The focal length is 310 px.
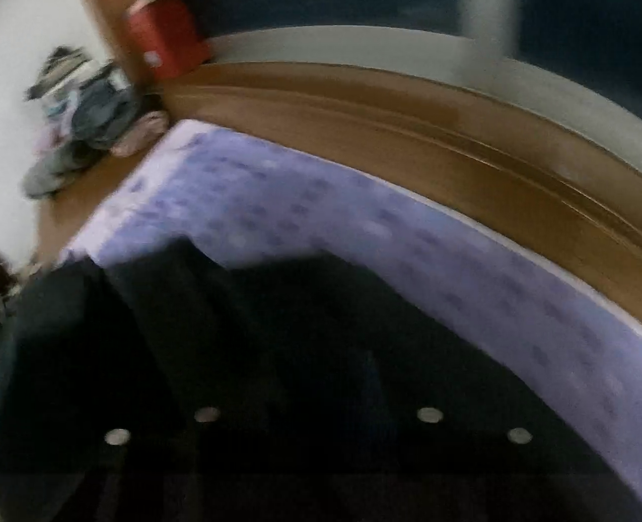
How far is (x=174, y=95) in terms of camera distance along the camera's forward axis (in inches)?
19.21

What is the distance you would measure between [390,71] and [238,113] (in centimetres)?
21.7

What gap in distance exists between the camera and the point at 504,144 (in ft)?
0.738

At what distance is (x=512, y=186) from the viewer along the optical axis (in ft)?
0.654

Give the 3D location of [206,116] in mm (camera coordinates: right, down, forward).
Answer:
(-192, -249, 461)

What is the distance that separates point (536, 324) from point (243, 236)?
10.92 inches

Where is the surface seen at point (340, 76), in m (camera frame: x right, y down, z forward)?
(0.026, -0.236, 0.345)

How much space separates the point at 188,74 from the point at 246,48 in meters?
0.143

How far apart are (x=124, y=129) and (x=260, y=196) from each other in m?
0.450

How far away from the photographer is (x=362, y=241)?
26.7 cm

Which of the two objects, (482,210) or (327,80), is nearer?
(482,210)

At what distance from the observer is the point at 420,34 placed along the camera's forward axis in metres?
0.254

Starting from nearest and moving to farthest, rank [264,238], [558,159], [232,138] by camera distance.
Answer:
[558,159], [264,238], [232,138]

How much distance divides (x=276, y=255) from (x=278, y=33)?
368 mm

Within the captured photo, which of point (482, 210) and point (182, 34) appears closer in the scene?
point (482, 210)

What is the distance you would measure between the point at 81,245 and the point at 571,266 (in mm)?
623

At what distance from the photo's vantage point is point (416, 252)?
9.82 inches

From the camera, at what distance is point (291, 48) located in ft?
1.288

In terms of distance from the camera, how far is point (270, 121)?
0.363 meters

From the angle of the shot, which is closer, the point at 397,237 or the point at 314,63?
the point at 397,237

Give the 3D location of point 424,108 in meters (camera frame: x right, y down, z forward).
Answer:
(0.105, -0.155, 0.275)

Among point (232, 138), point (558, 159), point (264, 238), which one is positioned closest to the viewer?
point (558, 159)

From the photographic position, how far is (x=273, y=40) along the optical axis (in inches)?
15.79
